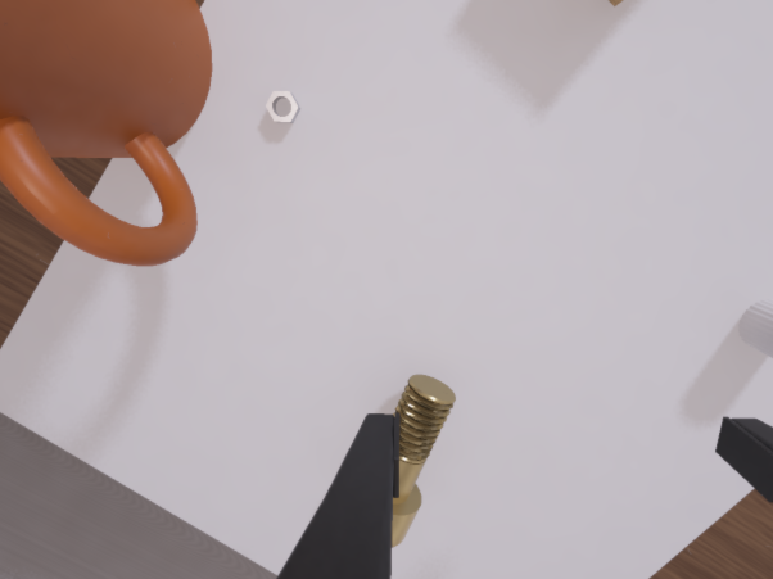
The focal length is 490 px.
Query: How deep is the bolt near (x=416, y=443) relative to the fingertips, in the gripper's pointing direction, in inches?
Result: 2.1
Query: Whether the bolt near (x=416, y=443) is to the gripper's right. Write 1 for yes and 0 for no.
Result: 0
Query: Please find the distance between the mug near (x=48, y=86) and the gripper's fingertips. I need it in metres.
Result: 0.135
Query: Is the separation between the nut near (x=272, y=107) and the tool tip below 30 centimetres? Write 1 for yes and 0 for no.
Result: 1
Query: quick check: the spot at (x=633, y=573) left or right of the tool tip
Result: right
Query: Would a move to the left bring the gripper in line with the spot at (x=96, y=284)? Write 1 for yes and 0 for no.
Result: 1
